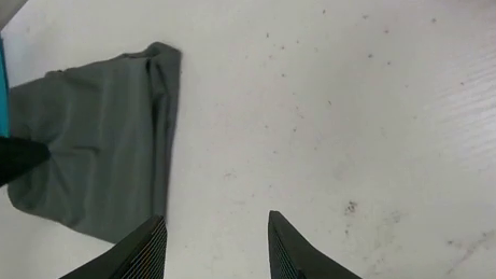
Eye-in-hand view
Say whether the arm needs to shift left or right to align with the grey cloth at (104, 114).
left
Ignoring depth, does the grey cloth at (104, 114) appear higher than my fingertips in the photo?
yes
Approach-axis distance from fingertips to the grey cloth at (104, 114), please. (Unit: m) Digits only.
0.280
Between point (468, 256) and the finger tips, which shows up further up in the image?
the finger tips
